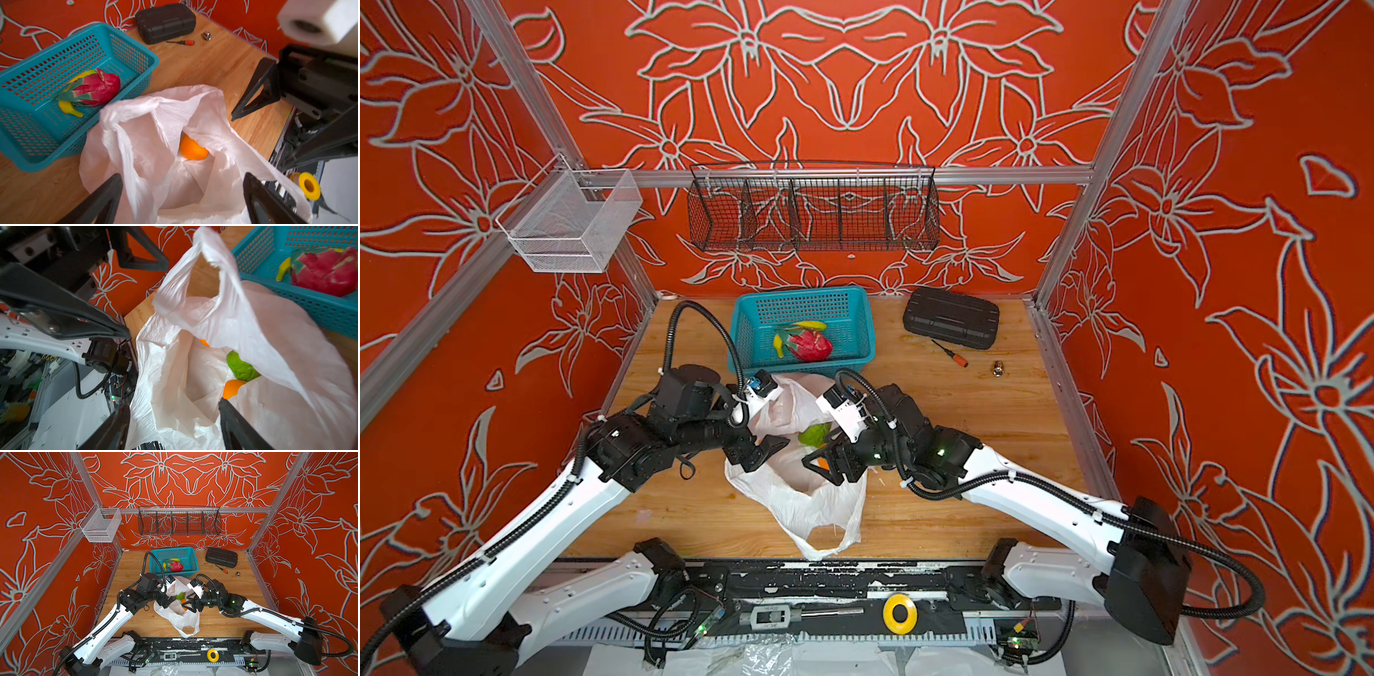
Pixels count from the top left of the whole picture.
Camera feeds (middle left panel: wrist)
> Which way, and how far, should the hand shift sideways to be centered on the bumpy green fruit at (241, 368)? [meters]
0.132 to the right
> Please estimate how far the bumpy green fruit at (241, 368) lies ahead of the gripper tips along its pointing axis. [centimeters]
12.7
